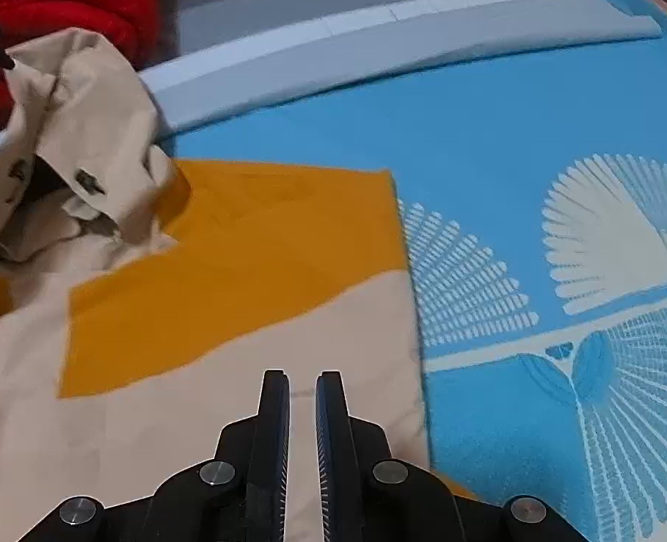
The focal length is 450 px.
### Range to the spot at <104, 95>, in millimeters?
383

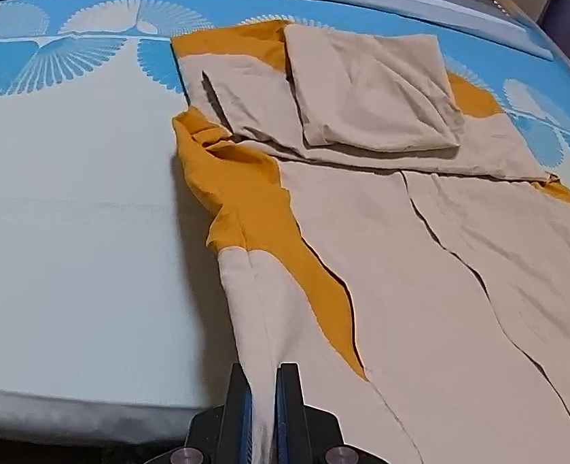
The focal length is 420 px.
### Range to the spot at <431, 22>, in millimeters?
934

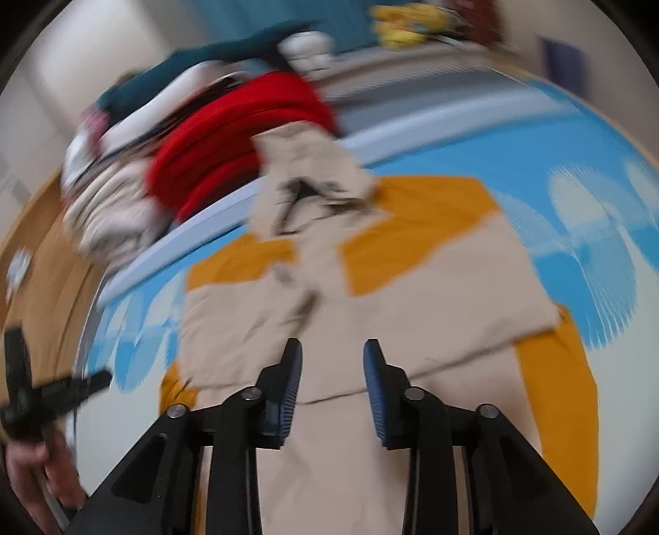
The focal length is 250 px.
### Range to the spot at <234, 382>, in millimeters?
305

